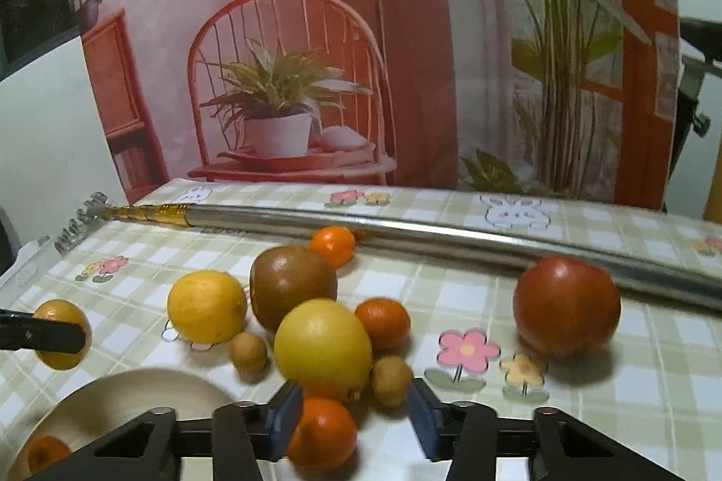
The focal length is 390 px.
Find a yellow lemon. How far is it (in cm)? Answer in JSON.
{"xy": [322, 349], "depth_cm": 20.2}
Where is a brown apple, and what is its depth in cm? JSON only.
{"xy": [291, 283], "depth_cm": 24.2}
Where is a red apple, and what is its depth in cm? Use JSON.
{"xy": [566, 306], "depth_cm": 19.6}
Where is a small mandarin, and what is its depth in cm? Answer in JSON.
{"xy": [45, 454], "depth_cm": 16.5}
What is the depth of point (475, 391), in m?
0.22
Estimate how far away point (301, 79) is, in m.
0.60
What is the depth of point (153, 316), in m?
0.32
